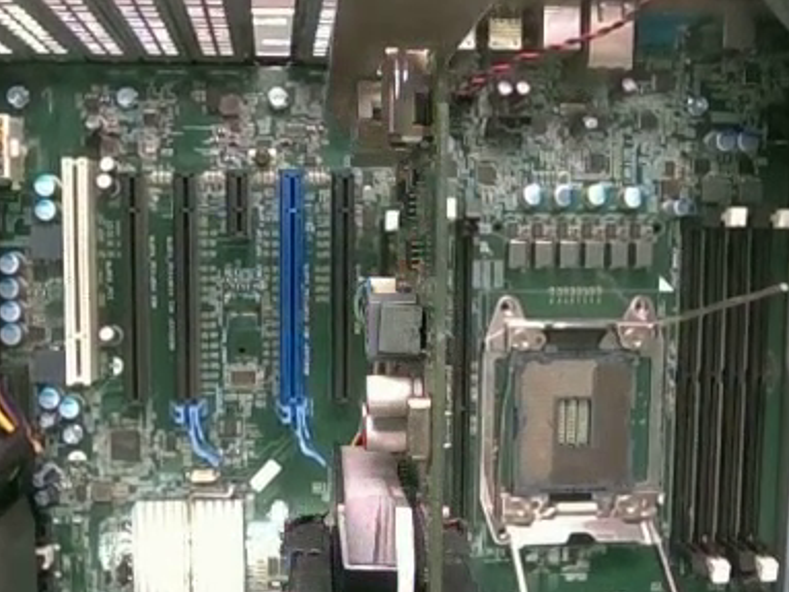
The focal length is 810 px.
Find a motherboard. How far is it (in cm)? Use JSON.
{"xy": [209, 258], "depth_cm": 32.0}
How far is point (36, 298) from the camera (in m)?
0.32
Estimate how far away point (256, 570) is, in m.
0.33
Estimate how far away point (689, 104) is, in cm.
32.7
